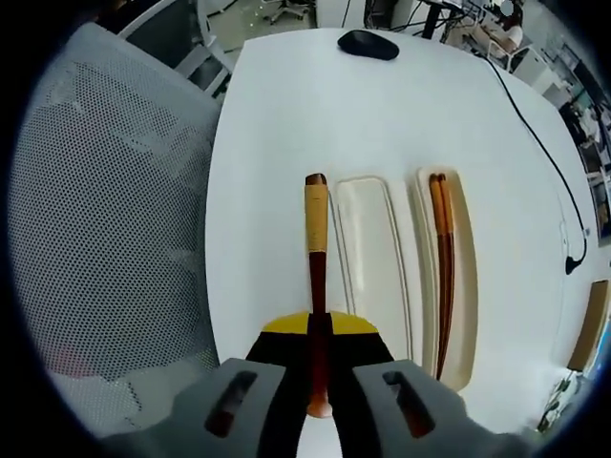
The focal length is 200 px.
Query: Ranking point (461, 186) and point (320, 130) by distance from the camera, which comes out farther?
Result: Point (320, 130).
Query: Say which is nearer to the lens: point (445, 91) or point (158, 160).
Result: Point (158, 160).
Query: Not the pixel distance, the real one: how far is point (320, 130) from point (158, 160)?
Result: Approx. 18.0cm.
